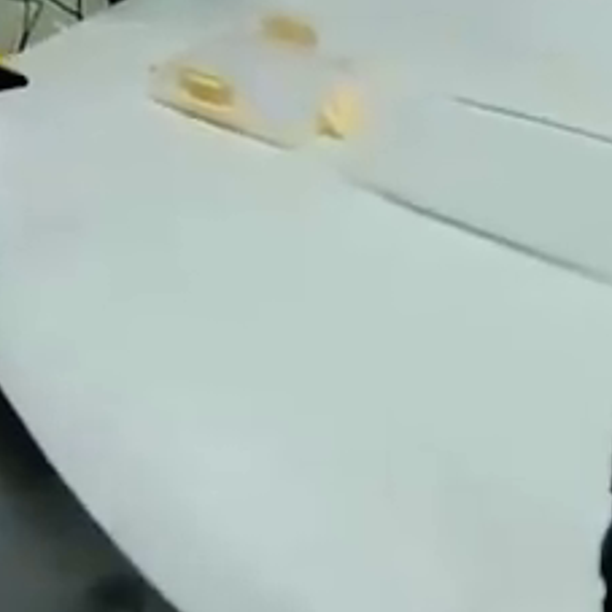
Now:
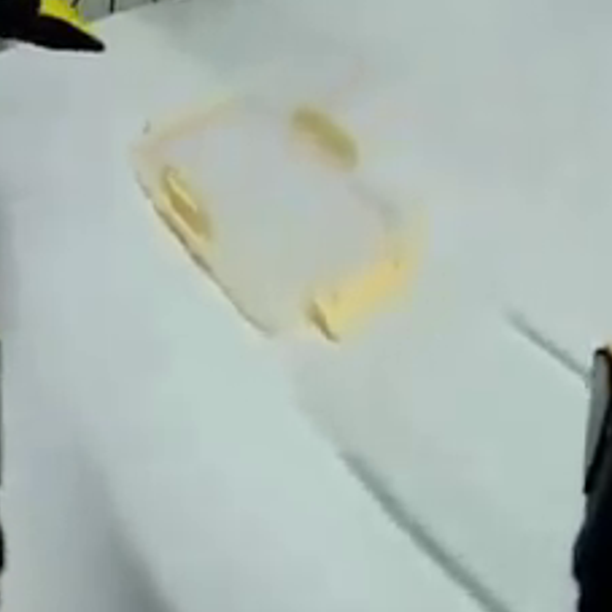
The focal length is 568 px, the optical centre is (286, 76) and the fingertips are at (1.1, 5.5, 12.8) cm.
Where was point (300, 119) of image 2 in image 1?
[270, 26]
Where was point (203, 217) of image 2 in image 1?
[226, 90]
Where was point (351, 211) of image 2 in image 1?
[322, 72]
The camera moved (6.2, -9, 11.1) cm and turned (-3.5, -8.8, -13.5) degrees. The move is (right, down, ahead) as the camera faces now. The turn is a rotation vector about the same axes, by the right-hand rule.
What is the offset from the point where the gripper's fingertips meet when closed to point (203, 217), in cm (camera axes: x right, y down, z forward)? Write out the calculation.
Same point in image 1: (226, 90)
Lens distortion: small
With the camera's turn undone = (226, 90) rotated by (3.5, 8.8, 13.5) degrees = (315, 51)
Shift in y = 51 − 217 = -166 px
Pixels from centre = 51 − 76 = -25 px
Depth = (focal length × move down − pixels from centre × move ahead) ÷ shift = (568 × (-9) − (-25) × 11.1) ÷ (-166) = (-5112 − (-277.5)) ÷ (-166) = -4834.5 ÷ (-166) = 29.1 cm
Right of the camera ≈ -4.4 cm
Down from the camera ≈ 7.4 cm
From the fingertips = (right, down, depth) − fingertips = (-4.4, 7.4, 29.1) − (1.1, 5.5, 12.8) = (-5.5, 1.9, 16.3) cm
Would the fingertips close on that exact spot? no
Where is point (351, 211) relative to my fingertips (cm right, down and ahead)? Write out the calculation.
Same point in image 1: (322, 72)
Lens distortion: small
With the camera's turn undone = (322, 72) rotated by (3.5, 8.8, 13.5) degrees = (415, 56)
Shift in y = 56 − 211 = -155 px
Pixels from centre = 56 − 76 = -20 px
Depth = (focal length × move down − pixels from centre × move ahead) ÷ shift = (568 × (-9) − (-20) × 11.1) ÷ (-155) = (-5112 − (-222)) ÷ (-155) = -4890 ÷ (-155) = 31.5 cm
Right of the camera ≈ 3.7 cm
Down from the camera ≈ 7.7 cm
From the fingertips = (right, down, depth) − fingertips = (3.7, 7.7, 31.5) − (1.1, 5.5, 12.8) = (2.6, 2.2, 18.7) cm
Would the fingertips close on that exact spot? no
